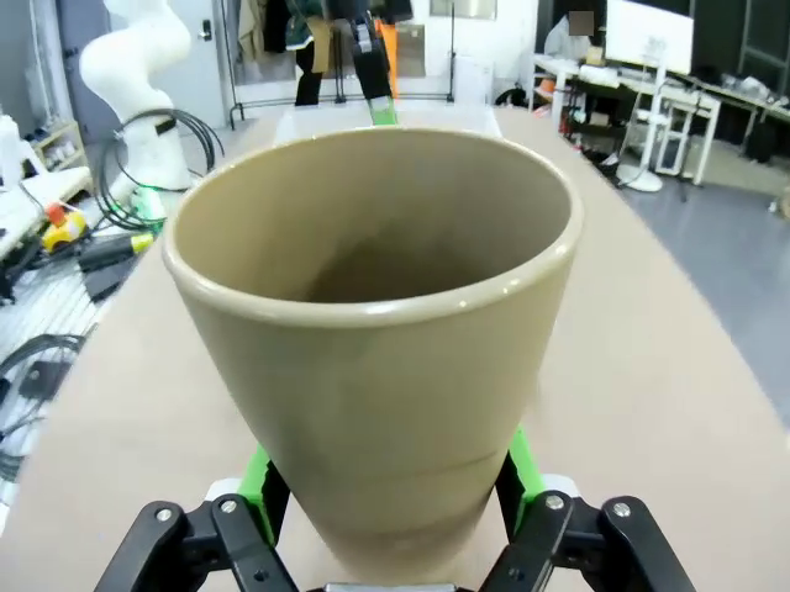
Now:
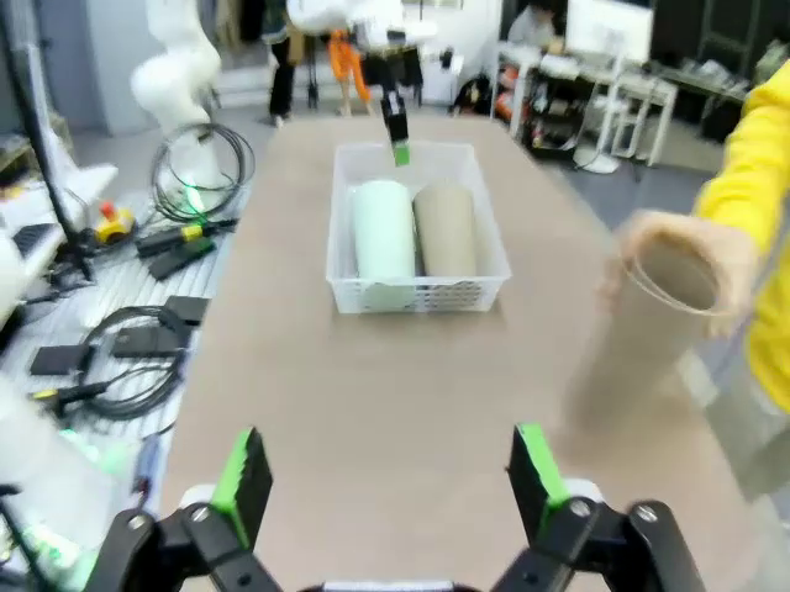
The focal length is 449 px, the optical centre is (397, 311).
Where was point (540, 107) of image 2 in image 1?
[579, 118]
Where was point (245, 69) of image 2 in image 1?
[270, 82]
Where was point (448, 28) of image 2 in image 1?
[481, 40]
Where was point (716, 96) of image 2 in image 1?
[759, 111]
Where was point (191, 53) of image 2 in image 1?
[152, 28]
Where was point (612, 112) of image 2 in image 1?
[656, 125]
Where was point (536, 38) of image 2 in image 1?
[573, 51]
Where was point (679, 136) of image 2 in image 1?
[723, 154]
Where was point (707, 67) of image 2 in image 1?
[747, 83]
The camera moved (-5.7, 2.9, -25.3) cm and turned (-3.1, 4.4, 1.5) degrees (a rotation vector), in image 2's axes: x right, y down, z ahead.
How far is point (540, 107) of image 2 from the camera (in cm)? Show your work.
Match in image 1: (579, 118)
Lens distortion: too large to triangulate
Depth by eye ≈ 274.8 cm
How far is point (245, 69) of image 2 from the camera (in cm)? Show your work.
Match in image 1: (270, 82)
Lens distortion: too large to triangulate
Depth by eye ≈ 366.6 cm
